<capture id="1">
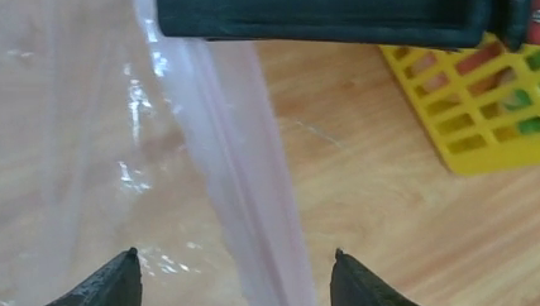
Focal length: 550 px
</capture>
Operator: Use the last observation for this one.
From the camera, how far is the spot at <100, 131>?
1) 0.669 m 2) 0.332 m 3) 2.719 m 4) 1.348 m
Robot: 2)
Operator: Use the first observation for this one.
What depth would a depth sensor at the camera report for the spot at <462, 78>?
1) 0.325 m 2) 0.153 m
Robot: 1)
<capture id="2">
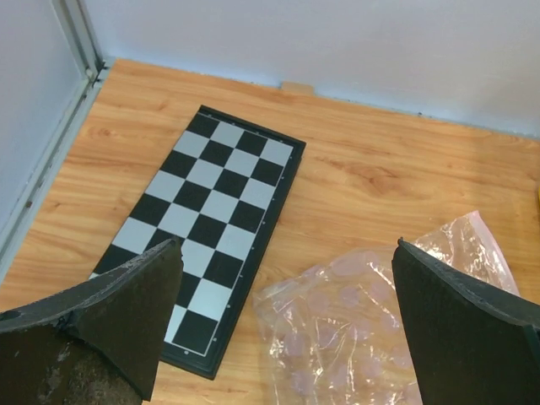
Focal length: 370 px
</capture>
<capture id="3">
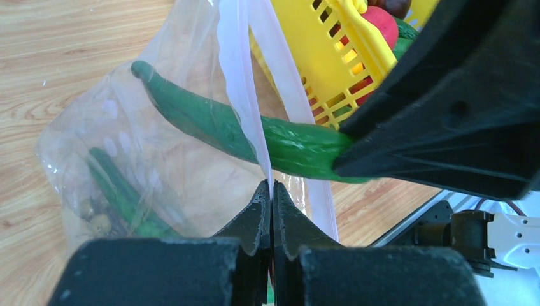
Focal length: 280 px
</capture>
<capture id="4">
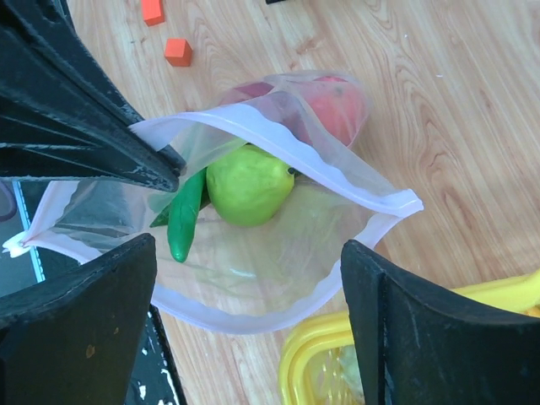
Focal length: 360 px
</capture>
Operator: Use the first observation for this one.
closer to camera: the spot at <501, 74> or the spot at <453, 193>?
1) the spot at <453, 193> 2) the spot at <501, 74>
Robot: 2)
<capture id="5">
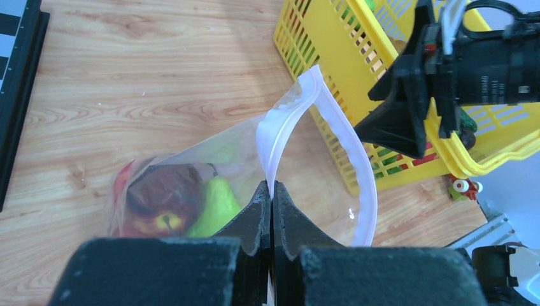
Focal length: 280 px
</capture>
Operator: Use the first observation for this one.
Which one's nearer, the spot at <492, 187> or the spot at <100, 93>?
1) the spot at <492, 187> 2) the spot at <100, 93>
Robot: 2)
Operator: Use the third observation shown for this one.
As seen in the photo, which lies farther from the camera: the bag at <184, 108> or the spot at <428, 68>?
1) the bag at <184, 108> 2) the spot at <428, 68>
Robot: 1)
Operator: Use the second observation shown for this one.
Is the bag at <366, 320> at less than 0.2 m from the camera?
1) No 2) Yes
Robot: 1)
